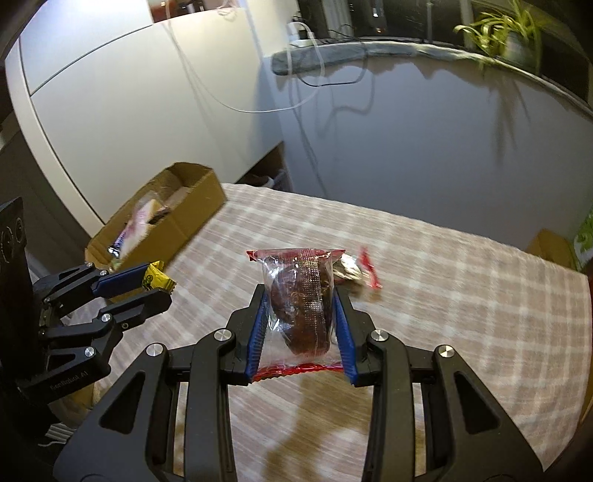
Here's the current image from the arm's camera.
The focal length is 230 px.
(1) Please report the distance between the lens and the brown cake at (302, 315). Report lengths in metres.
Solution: 0.100
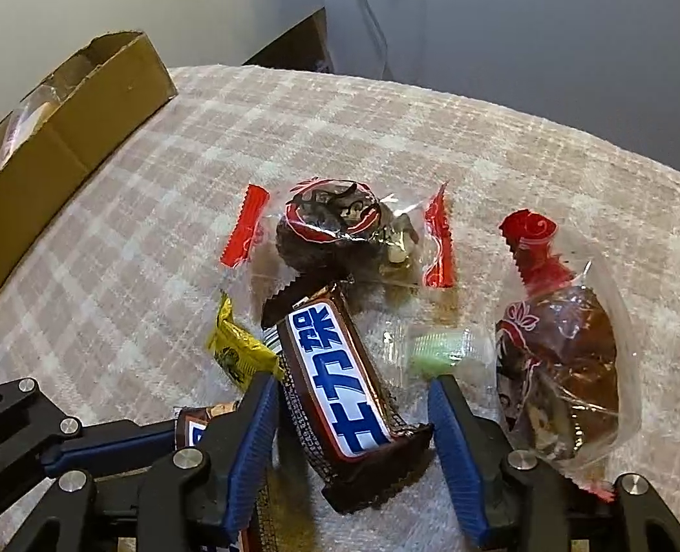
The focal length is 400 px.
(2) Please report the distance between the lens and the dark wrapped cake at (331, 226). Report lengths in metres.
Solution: 0.134
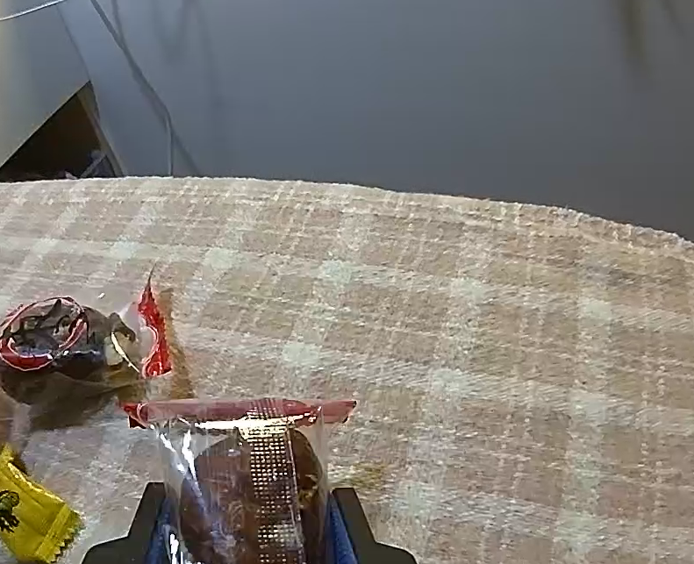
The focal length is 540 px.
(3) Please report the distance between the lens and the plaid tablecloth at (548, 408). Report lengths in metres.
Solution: 0.153
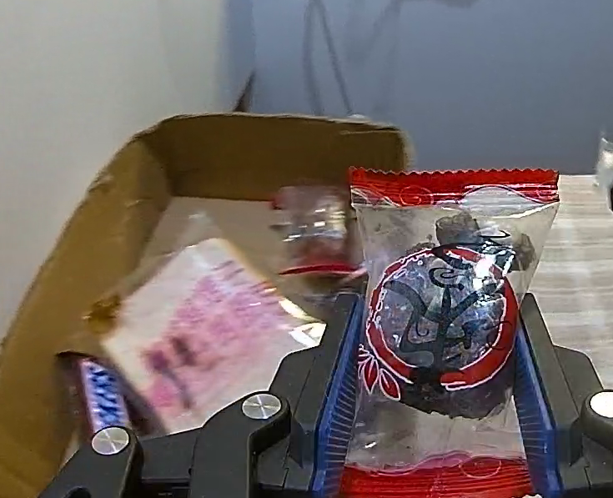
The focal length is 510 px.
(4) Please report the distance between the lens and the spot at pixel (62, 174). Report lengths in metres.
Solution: 0.313
